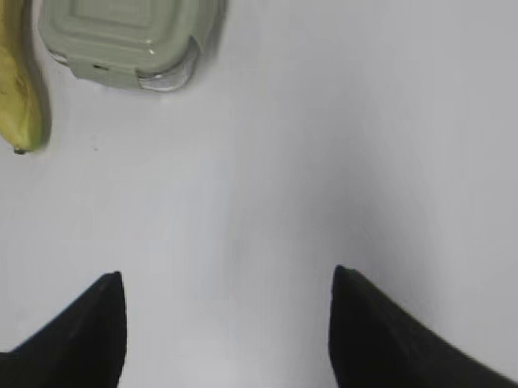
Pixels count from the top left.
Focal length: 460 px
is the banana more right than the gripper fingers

No.

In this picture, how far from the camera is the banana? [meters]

0.316

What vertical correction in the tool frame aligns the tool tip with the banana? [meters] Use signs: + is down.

-0.024

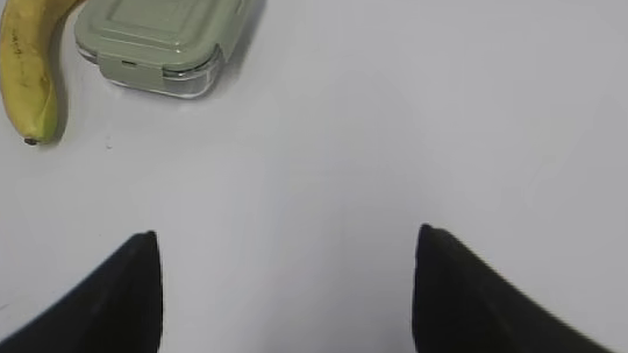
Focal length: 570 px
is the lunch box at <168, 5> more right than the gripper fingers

No.

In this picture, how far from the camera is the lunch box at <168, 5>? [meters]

0.405

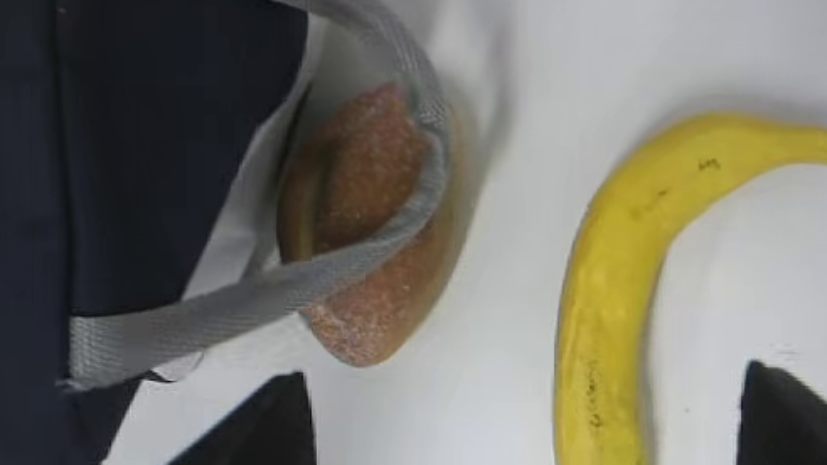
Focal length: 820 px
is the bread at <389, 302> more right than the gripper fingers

No.

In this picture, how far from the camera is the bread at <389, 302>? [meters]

0.322

